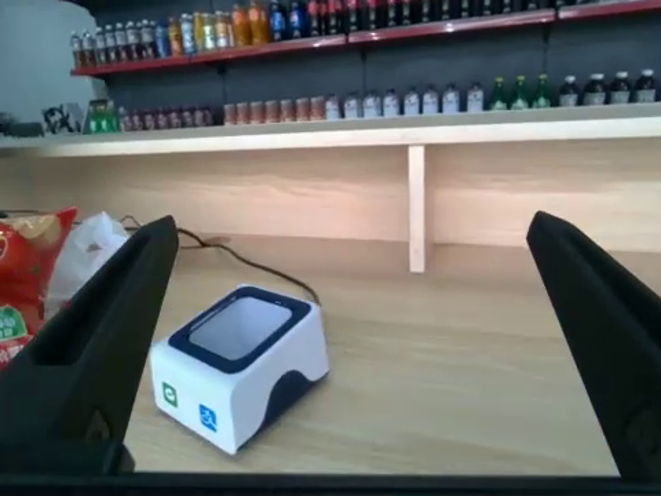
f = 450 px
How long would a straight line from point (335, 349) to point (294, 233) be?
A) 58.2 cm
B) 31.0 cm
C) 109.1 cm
B) 31.0 cm
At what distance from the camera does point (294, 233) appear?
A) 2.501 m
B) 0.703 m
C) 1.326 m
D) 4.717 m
B) 0.703 m
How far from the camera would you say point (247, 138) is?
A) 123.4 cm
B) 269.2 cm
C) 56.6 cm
C) 56.6 cm
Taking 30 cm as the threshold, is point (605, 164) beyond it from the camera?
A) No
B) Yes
B) Yes
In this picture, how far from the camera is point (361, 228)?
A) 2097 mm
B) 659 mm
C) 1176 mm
B) 659 mm
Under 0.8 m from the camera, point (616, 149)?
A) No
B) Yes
B) Yes
